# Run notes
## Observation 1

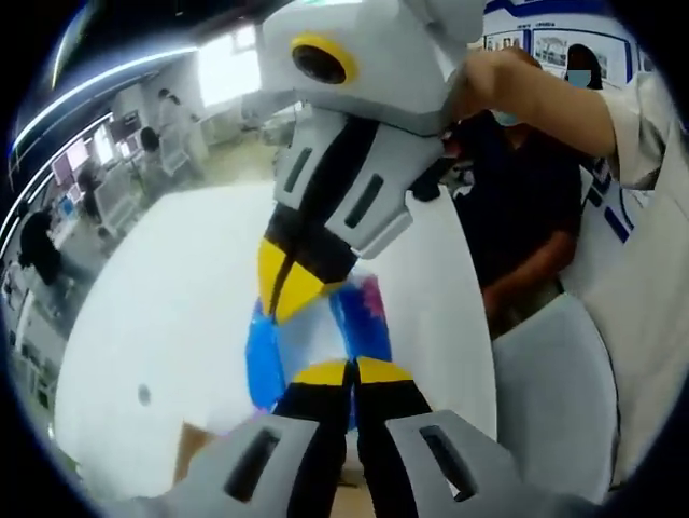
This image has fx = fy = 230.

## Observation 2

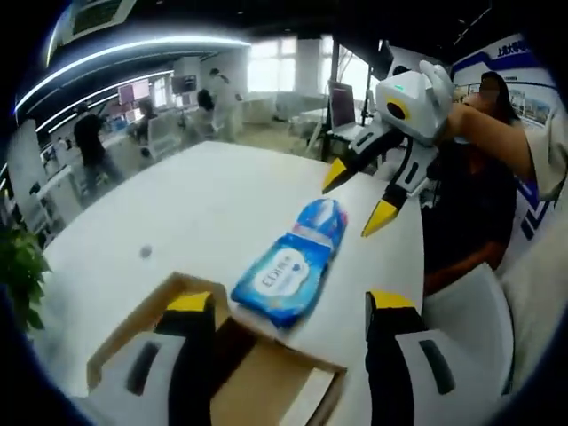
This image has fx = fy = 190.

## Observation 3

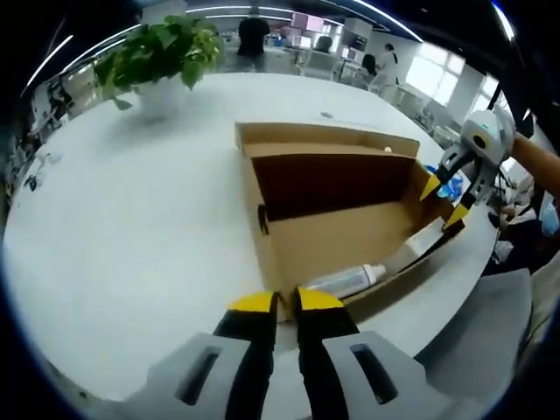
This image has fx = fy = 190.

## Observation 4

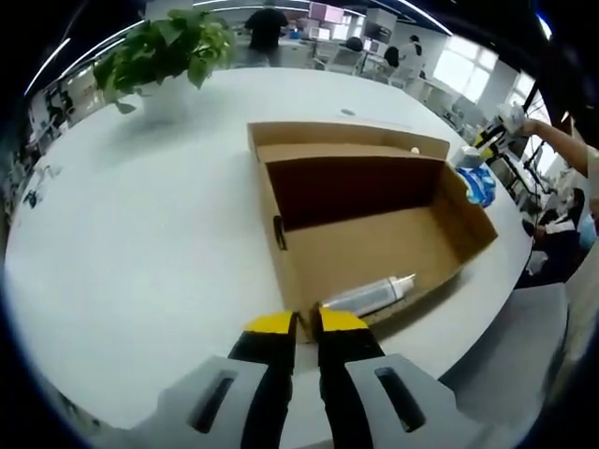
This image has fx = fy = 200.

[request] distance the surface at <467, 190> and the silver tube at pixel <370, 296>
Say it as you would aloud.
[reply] Twenty-three centimetres
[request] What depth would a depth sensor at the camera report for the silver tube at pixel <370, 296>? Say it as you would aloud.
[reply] Eighteen centimetres
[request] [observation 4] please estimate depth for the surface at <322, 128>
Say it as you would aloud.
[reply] Thirty-three centimetres
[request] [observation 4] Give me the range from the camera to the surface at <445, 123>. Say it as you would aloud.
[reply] Seventy-five centimetres
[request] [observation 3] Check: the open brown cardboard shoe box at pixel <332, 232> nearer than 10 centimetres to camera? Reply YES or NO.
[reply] NO
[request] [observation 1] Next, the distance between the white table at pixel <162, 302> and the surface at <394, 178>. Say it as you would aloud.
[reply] Fifty-five centimetres
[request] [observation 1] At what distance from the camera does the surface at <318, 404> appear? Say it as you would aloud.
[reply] Seven centimetres
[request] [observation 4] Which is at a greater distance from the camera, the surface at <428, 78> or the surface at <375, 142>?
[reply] The surface at <428, 78>
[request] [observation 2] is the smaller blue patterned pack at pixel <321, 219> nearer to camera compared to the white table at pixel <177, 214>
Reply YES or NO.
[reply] YES
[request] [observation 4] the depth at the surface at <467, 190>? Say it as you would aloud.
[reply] Twenty-three centimetres
